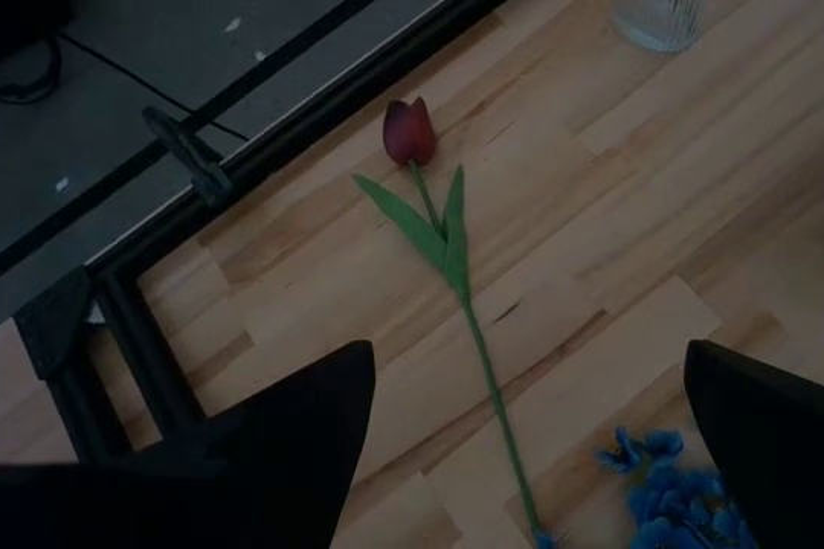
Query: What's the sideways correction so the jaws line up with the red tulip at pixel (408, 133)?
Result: left: 6.6 cm
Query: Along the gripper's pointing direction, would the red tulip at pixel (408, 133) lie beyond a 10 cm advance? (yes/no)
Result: yes
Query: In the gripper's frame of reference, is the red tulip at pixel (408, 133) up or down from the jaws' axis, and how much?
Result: up: 3.4 cm
